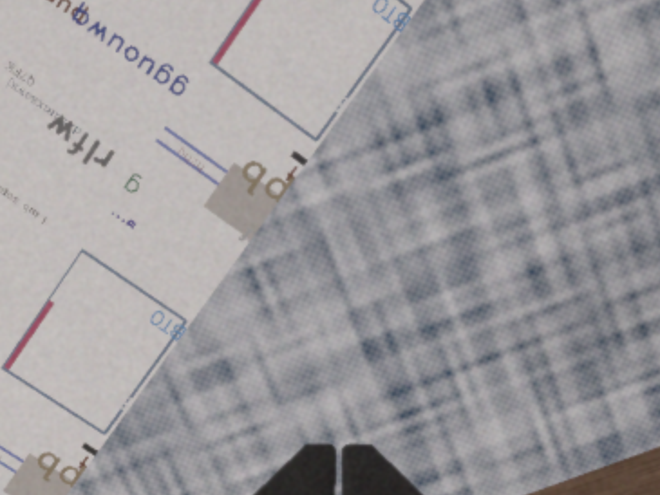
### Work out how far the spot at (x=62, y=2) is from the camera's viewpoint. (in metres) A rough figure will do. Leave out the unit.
0.17

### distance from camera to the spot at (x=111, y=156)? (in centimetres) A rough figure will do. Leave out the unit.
17

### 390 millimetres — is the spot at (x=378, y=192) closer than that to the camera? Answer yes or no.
Yes

